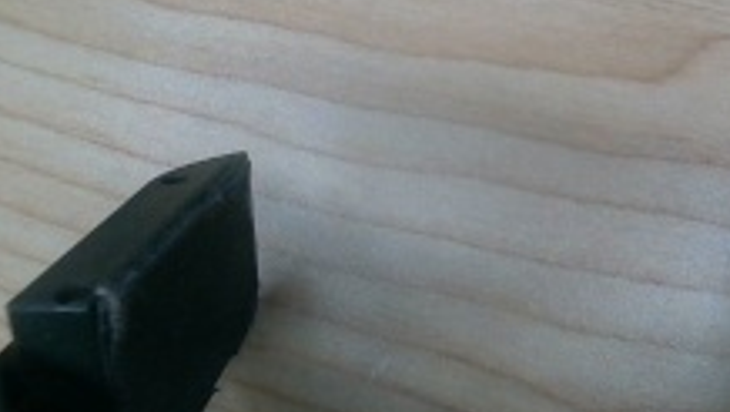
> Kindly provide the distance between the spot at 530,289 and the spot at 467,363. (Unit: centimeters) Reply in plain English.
It's about 1.4 centimeters.
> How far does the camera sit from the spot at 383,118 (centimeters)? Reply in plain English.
Approximately 11.6 centimeters.
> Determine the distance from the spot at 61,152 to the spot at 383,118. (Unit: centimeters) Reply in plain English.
Approximately 5.1 centimeters.
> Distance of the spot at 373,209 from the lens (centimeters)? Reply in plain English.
Roughly 11.0 centimeters.
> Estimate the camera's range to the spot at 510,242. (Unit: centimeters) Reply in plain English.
It's roughly 10.5 centimeters from the lens.
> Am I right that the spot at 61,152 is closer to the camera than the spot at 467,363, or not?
No
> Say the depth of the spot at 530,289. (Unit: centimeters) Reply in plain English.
10.1 centimeters or so.
